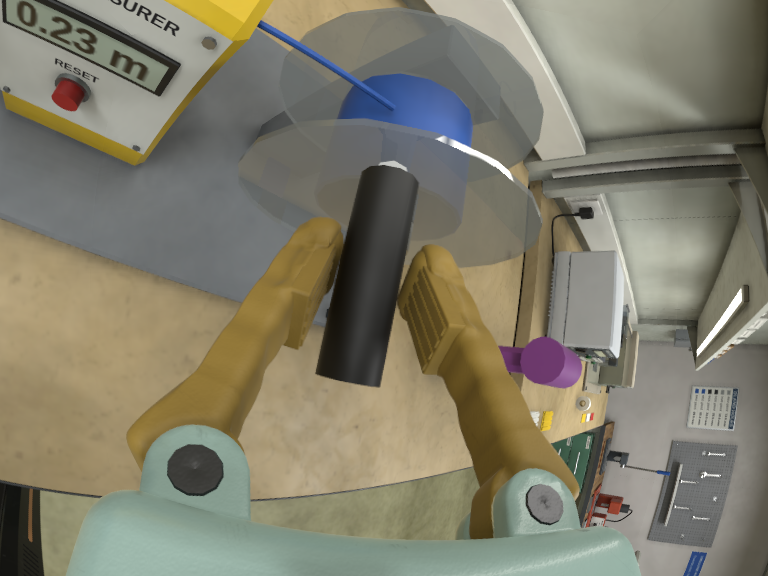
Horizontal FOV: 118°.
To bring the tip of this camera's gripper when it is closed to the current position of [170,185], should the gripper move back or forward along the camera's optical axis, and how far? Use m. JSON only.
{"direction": "forward", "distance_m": 0.117}

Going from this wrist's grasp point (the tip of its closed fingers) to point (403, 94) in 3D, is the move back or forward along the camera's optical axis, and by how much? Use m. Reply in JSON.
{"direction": "forward", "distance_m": 0.041}

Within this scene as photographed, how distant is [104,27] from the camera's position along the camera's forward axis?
91mm

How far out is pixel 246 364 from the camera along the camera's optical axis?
73 millimetres

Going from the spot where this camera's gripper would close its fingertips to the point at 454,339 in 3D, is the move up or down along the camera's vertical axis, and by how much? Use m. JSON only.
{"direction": "down", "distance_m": 0.022}

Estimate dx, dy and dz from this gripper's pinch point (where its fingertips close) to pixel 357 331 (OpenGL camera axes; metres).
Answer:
(-0.004, -0.021, 0.023)

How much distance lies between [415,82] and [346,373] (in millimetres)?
155

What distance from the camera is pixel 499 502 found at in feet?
0.204

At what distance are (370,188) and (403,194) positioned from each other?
0.45 inches

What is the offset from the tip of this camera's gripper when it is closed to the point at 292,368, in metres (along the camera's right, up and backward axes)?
(-0.087, -0.088, -0.223)

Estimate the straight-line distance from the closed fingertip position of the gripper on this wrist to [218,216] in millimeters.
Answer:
207

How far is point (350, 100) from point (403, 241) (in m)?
0.116

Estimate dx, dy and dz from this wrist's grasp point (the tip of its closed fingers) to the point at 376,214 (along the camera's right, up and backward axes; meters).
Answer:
(0.002, 0.016, 0.015)

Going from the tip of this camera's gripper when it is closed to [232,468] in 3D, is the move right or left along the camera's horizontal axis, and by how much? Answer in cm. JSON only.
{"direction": "left", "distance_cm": 2.0}

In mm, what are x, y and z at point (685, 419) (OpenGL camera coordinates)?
(2524, -1101, -2279)

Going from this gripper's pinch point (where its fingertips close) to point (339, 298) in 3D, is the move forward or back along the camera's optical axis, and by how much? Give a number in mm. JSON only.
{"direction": "back", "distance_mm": 19}

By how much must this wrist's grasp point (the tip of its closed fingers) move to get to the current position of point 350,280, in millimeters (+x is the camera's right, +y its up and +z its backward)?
(-6, -5, 19)

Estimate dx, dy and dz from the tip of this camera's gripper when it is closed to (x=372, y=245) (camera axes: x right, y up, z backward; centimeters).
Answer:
(0.1, 0.6, 1.7)

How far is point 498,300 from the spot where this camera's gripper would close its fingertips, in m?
0.613

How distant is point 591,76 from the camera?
1.770 feet
